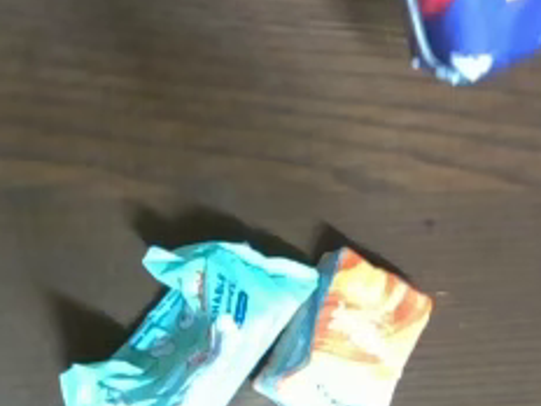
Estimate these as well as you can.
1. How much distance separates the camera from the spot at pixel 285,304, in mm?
Roughly 322mm.
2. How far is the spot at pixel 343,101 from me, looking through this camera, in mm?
Roughly 391mm.
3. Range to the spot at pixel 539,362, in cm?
Roughly 38cm.
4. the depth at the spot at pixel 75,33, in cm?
Roughly 36cm.
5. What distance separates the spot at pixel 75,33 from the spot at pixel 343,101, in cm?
Roughly 14cm.
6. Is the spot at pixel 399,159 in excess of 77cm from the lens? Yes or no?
No.
